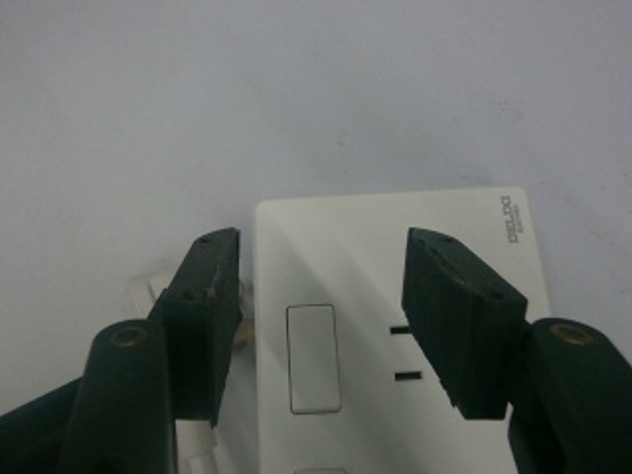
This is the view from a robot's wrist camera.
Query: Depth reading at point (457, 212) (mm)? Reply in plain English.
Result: In camera coordinates, point (457, 212) has a depth of 133 millimetres.
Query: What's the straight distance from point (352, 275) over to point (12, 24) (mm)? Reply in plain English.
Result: From point (352, 275) to point (12, 24) it is 177 millimetres.
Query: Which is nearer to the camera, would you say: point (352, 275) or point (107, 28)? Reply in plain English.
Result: In the comparison between point (352, 275) and point (107, 28), the closer to the camera is point (352, 275).
